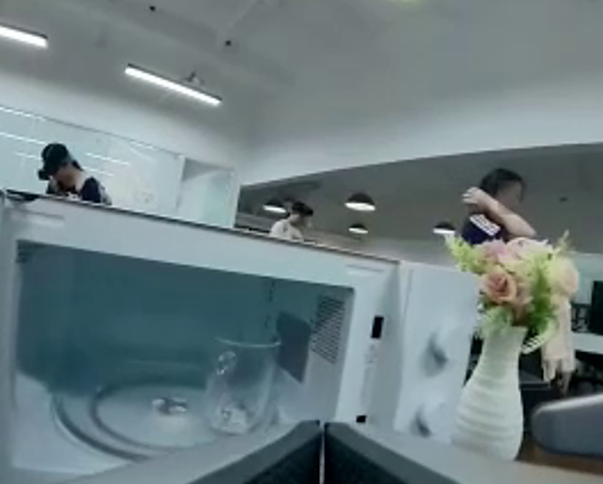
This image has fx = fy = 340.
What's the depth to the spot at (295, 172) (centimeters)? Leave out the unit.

489.9

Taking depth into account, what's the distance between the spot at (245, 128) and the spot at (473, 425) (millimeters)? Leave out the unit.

6061

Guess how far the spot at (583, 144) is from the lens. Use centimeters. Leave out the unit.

214.5

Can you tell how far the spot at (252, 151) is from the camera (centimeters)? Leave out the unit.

592.5

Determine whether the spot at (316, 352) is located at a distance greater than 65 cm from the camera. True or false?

False

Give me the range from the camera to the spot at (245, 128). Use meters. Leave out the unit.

5.883

